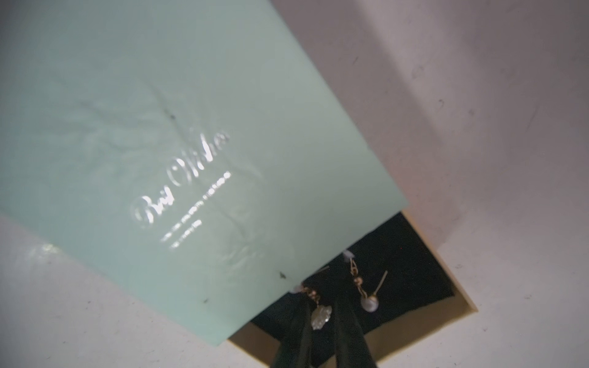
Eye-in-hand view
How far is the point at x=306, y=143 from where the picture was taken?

5.6 cm

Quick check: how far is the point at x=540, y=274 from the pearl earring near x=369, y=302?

10.8 cm

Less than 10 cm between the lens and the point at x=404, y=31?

yes

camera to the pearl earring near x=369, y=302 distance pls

10.1 cm

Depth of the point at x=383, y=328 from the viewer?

11.0 cm

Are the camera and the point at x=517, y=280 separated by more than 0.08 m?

yes

